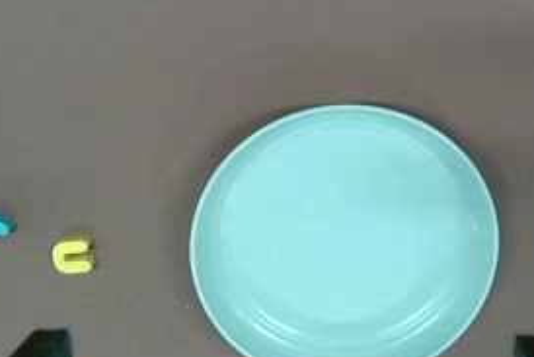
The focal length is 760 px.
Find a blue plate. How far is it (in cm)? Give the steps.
Pixel: (347, 238)
Endpoints: (191, 245), (497, 245)
Size in pixels = 497 − 191 = 306 px
Actual size ≈ 19.7 cm
Distance from the camera = focal length × actual size / size in pixels = 760 × 19.7 / 306 = 48.9 cm
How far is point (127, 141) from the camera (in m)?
0.48
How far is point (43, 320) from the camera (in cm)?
51.4
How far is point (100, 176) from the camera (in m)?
0.49
